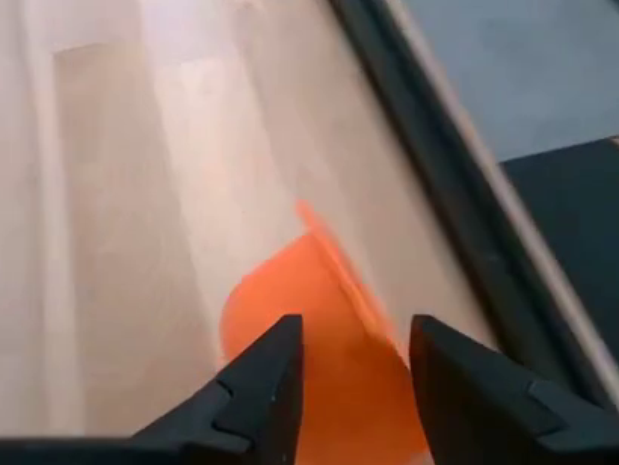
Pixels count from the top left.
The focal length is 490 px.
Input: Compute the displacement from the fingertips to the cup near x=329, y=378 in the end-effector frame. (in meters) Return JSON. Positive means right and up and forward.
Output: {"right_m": -0.007, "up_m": -0.005, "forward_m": -0.005}
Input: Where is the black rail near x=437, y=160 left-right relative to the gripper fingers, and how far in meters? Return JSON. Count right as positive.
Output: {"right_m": 0.039}
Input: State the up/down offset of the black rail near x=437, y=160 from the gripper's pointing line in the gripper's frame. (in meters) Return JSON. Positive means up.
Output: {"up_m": 0.026}
